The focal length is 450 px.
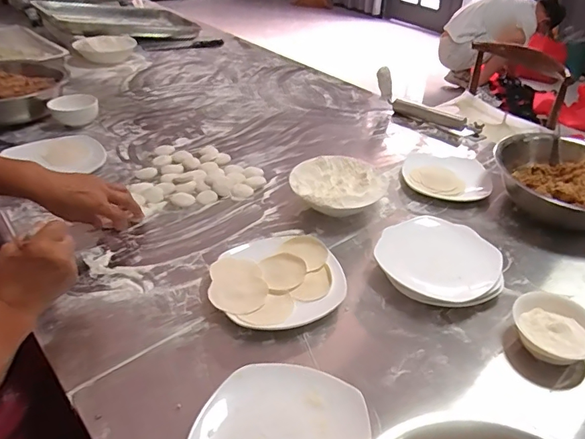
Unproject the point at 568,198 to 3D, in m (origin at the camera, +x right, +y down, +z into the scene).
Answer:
(0.477, -0.036, 0.734)

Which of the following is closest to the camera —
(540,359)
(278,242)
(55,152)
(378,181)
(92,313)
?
(540,359)

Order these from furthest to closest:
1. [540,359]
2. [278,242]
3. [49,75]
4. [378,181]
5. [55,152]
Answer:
1. [49,75]
2. [55,152]
3. [378,181]
4. [278,242]
5. [540,359]

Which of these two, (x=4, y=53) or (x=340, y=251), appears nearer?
(x=340, y=251)

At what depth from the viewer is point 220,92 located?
4.135 ft

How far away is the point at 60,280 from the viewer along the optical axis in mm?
584

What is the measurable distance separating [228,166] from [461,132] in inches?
22.24

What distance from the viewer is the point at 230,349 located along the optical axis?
58.4 cm

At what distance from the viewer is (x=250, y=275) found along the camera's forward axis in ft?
2.166

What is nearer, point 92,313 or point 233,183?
point 92,313

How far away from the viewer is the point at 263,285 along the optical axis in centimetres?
64.6

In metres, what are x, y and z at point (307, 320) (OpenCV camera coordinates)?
(0.022, 0.133, 0.598)

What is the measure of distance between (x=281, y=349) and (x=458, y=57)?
2508 millimetres

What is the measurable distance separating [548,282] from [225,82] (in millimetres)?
998

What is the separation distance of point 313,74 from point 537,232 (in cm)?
87.7

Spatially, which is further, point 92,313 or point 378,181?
point 378,181

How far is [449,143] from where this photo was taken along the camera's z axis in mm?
1069

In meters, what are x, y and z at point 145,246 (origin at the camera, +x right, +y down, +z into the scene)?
(-0.226, 0.043, 0.740)

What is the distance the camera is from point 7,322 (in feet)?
1.789

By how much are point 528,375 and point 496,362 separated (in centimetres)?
4.0

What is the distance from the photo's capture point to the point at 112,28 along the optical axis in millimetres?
1483

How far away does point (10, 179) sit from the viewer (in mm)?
677

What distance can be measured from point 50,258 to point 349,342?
0.375m
